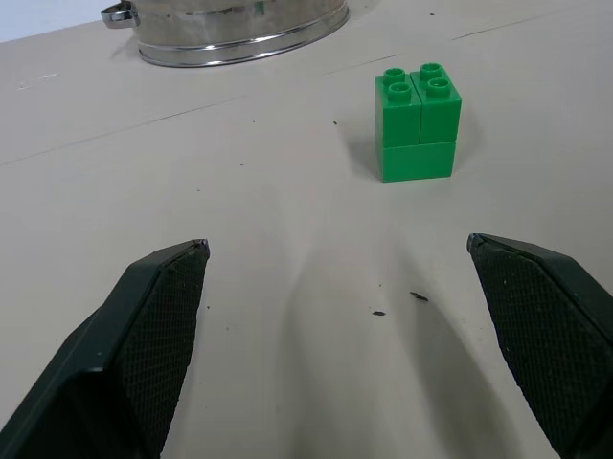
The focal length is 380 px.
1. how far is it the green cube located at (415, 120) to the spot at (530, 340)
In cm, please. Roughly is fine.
11 cm
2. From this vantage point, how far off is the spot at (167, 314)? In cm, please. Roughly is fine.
I'd estimate 7 cm.
